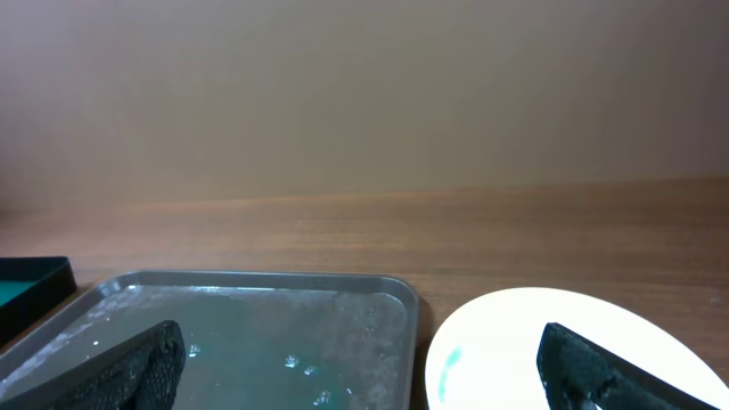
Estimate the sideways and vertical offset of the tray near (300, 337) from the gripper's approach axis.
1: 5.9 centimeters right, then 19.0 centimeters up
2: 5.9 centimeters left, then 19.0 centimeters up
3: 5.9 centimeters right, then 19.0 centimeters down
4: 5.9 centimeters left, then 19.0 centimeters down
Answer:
4: 5.9 centimeters left, then 19.0 centimeters down
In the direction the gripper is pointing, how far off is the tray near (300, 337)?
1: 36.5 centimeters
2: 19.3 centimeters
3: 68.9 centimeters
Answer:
2: 19.3 centimeters
